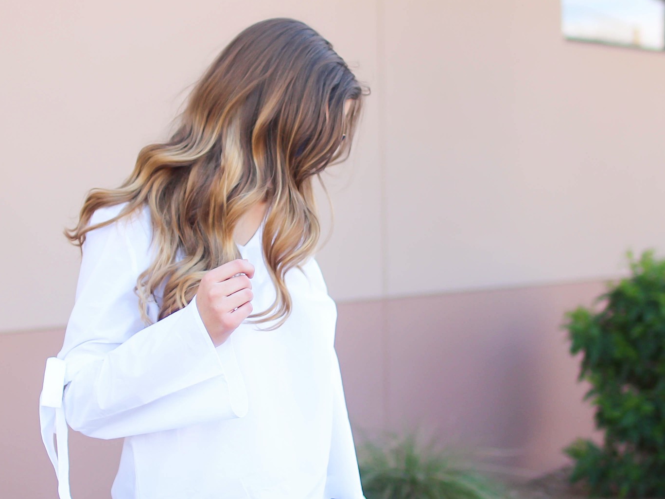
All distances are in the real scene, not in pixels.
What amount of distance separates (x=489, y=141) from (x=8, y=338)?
330 cm

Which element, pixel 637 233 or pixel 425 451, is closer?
pixel 425 451

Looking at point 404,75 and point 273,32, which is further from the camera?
point 404,75

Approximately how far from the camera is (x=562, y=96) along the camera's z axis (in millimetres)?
7336

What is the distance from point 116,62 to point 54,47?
0.34 m

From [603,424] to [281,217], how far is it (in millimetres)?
4889

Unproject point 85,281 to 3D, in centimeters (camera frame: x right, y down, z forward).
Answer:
(-42, 5, 190)

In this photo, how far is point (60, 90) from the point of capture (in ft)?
16.7

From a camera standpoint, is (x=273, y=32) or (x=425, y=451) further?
(x=425, y=451)

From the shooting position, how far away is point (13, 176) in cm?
493

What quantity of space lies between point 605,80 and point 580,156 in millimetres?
554

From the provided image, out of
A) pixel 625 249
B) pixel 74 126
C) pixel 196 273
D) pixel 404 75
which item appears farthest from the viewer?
pixel 625 249

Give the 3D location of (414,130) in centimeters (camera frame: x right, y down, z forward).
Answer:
(47, -68, 656)

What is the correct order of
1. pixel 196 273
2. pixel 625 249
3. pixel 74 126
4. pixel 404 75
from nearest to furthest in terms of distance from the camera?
pixel 196 273, pixel 74 126, pixel 404 75, pixel 625 249

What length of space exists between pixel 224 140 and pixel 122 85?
348cm

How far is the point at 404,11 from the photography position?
6.51 meters

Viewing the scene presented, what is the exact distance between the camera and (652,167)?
25.9 ft

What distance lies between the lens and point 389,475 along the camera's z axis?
523 centimetres

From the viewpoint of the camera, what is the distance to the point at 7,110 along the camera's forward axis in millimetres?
4903

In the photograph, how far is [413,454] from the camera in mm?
5345

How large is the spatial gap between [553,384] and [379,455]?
232 cm

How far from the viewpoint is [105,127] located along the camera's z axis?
5.25 metres

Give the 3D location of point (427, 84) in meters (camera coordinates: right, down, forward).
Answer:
(0.54, -0.95, 6.62)
